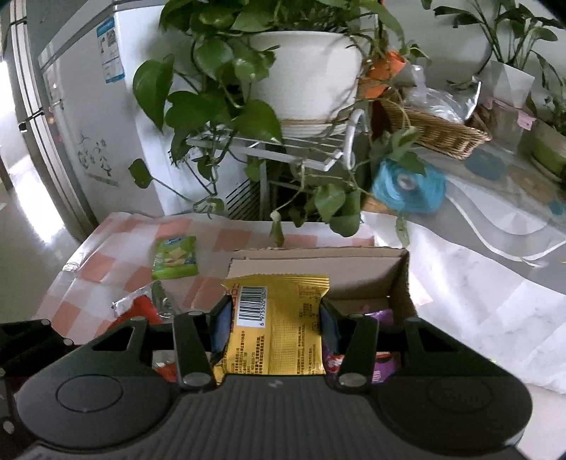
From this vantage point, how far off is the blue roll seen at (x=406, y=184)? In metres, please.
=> 0.322 metres
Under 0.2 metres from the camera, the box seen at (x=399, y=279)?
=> no
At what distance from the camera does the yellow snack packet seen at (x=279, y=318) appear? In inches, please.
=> 4.8 inches
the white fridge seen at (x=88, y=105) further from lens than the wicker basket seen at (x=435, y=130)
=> yes
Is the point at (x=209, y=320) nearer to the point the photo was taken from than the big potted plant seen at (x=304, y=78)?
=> yes
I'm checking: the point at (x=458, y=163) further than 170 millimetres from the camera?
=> yes
